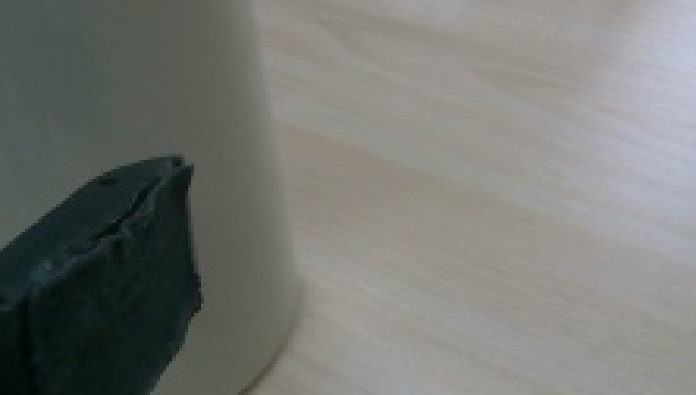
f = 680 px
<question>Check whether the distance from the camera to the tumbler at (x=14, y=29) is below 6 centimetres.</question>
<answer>no</answer>
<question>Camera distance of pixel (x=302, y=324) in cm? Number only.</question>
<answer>17.9</answer>
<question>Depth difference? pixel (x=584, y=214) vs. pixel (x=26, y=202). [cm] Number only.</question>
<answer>9.2</answer>
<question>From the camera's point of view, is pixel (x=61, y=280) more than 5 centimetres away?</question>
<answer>yes</answer>
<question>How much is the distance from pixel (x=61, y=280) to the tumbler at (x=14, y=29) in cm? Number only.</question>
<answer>4.9</answer>
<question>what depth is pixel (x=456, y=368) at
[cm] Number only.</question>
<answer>16.5</answer>
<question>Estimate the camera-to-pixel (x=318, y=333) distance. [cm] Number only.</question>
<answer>17.6</answer>
